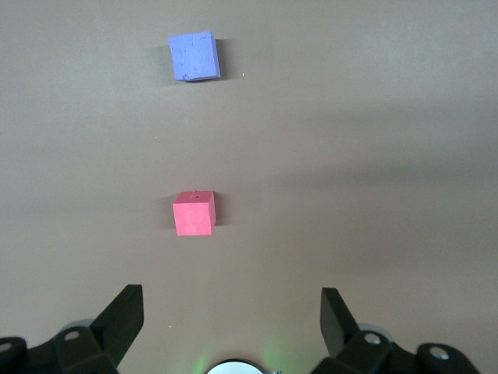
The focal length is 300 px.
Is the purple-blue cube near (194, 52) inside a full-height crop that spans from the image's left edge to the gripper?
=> yes
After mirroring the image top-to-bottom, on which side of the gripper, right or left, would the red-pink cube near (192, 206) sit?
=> left
